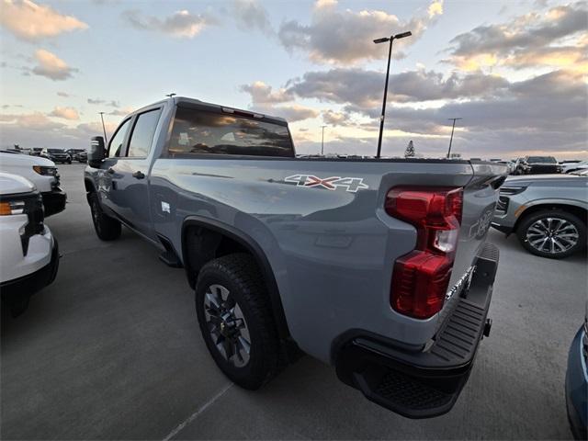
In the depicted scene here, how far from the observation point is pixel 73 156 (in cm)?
4116

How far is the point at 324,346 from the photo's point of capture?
4.65 ft

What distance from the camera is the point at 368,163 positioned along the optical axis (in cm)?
120

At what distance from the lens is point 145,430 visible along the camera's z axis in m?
1.66

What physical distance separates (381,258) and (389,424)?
1.22 m

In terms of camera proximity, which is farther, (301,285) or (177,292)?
(177,292)

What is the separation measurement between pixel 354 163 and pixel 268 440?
5.21 ft

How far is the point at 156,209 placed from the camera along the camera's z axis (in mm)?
2775

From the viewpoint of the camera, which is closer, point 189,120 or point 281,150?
point 189,120

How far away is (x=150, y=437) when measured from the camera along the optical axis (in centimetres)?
162

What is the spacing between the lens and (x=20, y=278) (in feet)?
7.38

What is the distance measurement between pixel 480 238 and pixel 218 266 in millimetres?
1692

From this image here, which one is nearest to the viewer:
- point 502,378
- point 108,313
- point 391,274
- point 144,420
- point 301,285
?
point 391,274

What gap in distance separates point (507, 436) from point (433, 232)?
147 cm

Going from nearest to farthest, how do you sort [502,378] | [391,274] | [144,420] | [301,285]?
[391,274]
[301,285]
[144,420]
[502,378]

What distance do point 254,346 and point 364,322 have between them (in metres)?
0.78

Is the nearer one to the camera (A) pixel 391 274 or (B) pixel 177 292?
(A) pixel 391 274

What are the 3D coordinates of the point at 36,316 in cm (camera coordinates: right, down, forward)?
(-244, 91, 272)

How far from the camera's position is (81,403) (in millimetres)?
1812

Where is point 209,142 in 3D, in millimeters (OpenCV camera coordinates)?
(-896, -827, 3057)

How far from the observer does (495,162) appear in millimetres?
1752

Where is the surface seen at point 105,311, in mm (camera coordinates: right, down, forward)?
(-1870, 906, 2842)

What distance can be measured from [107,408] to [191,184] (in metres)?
1.55
